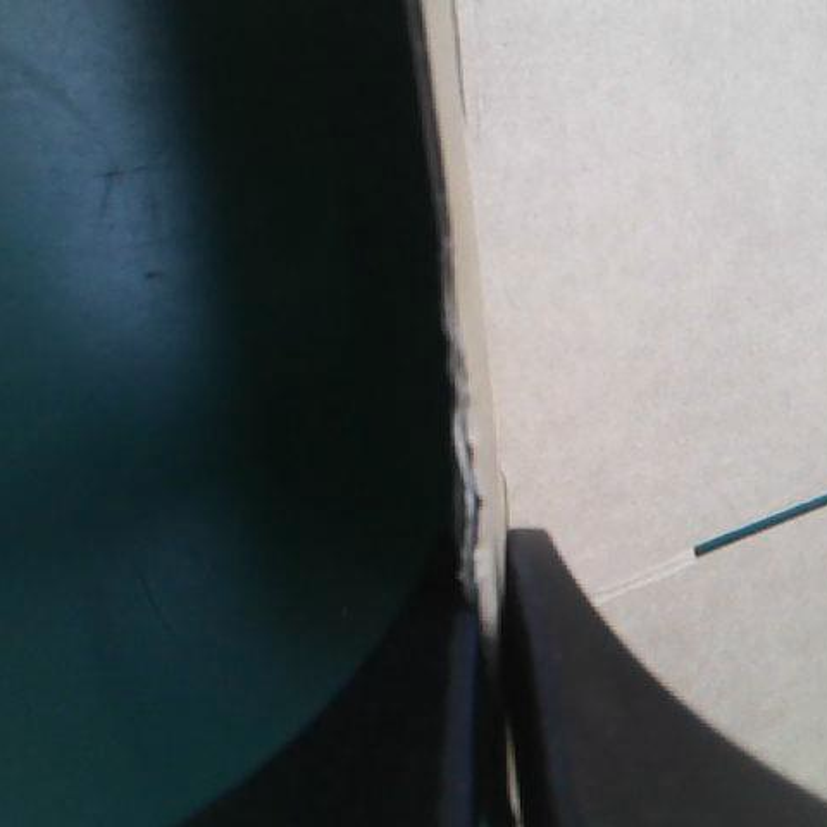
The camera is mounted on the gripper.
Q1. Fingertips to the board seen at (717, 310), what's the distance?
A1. Estimated at 125 millimetres.

